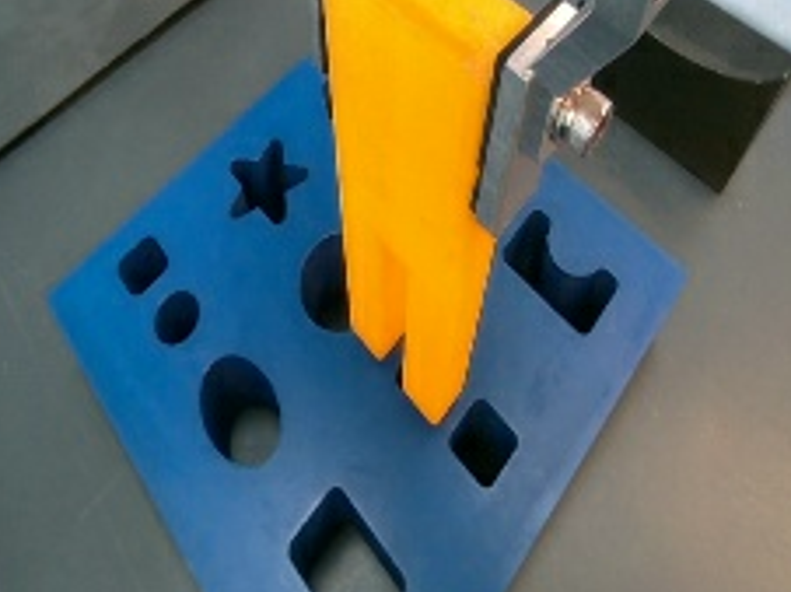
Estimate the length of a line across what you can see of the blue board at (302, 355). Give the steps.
True span ≈ 23.7 cm
Edges: (109, 242), (556, 505)
Span in pixels = √((556 - 109)² + (505 - 242)²) = 519 px
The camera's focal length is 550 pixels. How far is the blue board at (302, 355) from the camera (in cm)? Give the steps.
Distance from the camera = focal length · true span / span in pixels = 550 · 23.7 / 519 = 25.1 cm
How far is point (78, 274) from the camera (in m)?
0.280
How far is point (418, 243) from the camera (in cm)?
16.7
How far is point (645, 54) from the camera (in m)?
0.333
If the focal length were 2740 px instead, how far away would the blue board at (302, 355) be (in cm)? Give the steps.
Distance from the camera = focal length · true span / span in pixels = 2740 · 23.7 / 519 = 125.1 cm
